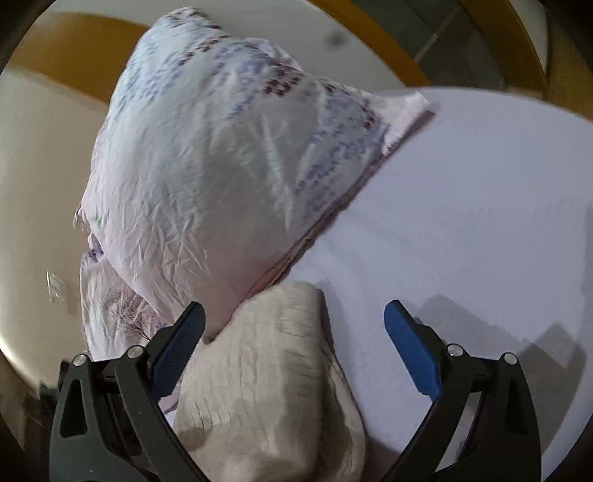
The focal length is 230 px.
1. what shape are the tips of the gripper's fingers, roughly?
rounded oval pads
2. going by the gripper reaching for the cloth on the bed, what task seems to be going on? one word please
tidying
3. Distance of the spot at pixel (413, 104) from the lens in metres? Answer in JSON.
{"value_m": 0.175}
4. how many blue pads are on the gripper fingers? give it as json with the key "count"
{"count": 2}
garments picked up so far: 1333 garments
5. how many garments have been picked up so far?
1333 garments
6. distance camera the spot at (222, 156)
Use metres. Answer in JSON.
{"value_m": 0.190}
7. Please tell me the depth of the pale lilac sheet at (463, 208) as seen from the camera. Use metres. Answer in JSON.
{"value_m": 0.120}
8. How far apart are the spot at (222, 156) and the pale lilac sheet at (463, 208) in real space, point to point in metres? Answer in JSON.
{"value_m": 0.200}
